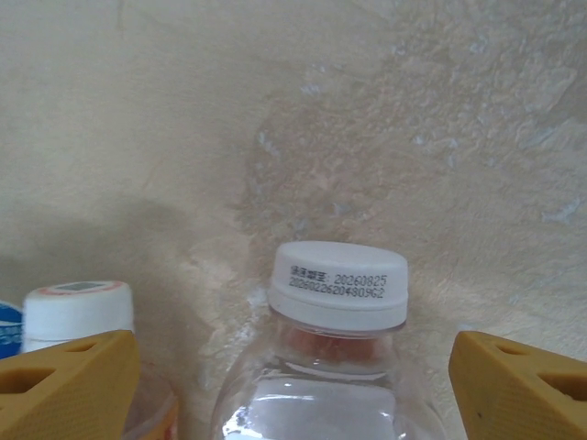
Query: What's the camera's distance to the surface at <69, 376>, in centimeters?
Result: 6.8 centimeters.
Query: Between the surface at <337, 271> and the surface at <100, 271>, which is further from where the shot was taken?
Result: The surface at <100, 271>.
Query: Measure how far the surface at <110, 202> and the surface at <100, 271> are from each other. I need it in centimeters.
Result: 2.8 centimeters.
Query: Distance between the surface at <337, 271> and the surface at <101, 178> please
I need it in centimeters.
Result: 10.4 centimeters.
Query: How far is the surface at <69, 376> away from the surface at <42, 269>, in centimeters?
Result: 9.7 centimeters.
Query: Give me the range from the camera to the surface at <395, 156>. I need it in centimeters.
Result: 12.8 centimeters.
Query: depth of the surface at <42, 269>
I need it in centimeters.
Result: 14.5 centimeters.
